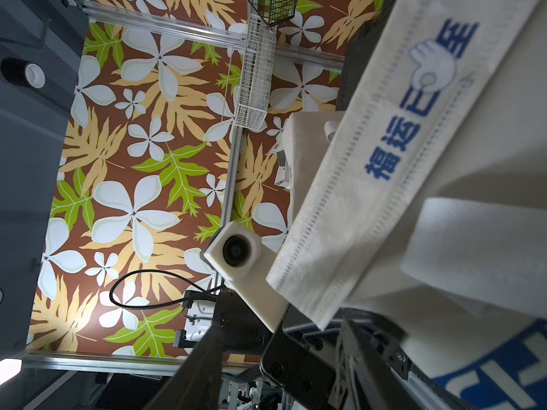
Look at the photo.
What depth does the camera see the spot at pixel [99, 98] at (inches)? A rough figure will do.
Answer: Roughly 30 in.
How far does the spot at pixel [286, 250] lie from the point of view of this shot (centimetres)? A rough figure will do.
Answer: Estimated at 10 cm.
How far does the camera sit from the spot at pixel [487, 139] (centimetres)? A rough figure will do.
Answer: Depth: 6 cm.
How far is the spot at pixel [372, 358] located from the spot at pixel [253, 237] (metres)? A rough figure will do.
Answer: My estimate is 0.11 m.
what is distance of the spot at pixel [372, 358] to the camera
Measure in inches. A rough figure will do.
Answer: Looks like 3 in.
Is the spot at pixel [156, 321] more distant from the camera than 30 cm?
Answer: yes
